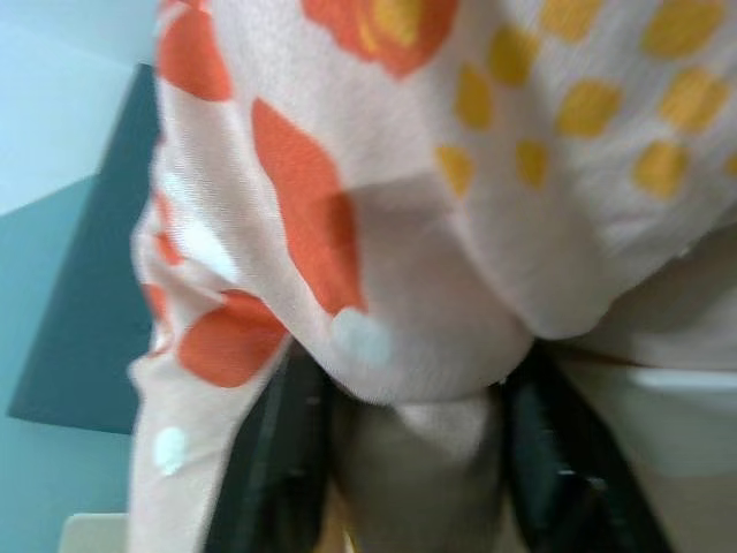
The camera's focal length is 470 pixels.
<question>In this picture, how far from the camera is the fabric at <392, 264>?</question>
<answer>2.5 in.</answer>
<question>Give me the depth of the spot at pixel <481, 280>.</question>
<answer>2.5 in.</answer>
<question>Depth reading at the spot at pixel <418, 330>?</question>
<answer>2.6 in.</answer>
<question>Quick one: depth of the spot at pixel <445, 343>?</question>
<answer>2.6 in.</answer>
